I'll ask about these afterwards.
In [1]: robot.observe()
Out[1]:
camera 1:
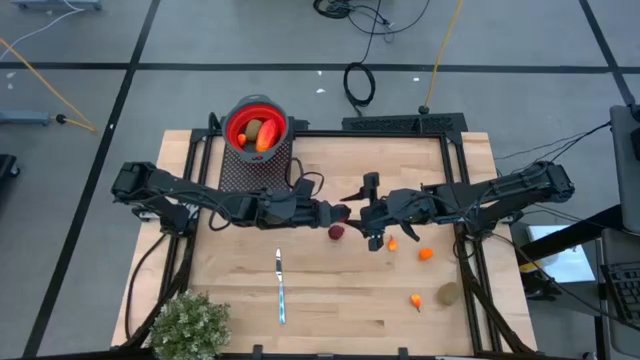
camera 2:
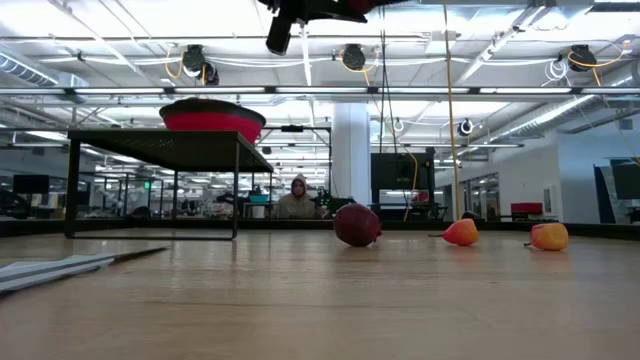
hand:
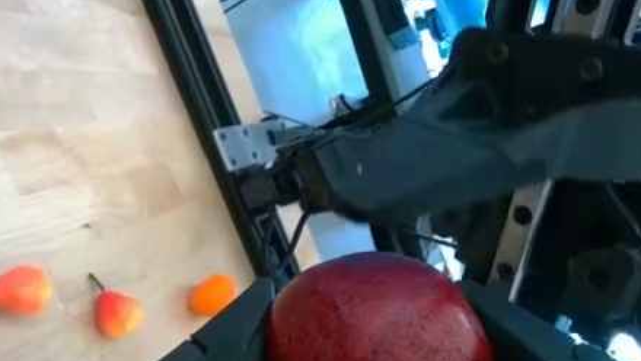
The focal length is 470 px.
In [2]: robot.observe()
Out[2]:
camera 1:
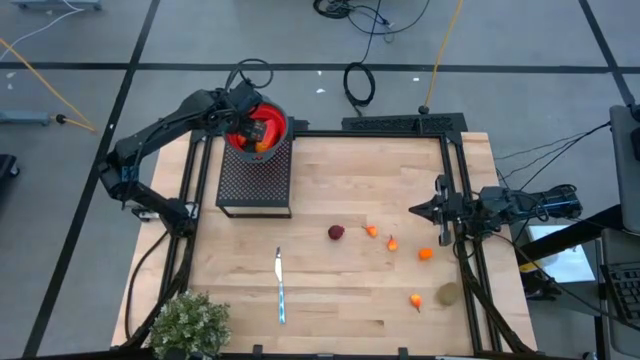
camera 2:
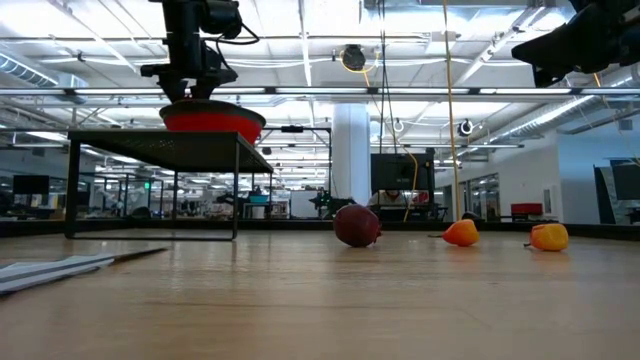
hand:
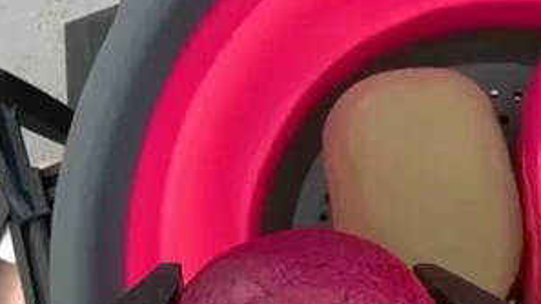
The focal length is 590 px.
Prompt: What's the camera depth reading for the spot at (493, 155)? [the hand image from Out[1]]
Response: 10.3 centimetres.

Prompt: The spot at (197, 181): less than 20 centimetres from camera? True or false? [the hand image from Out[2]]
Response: True.

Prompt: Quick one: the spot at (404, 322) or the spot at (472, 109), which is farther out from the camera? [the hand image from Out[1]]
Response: The spot at (472, 109).

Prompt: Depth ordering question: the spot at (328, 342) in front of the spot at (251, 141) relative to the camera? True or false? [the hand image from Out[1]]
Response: True.

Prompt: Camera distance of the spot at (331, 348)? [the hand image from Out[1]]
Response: 7.7 centimetres.

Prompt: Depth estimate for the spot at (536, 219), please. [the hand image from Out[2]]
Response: 13.9 centimetres.

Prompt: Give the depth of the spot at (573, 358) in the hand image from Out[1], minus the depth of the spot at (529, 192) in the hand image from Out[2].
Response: -7.6 centimetres.

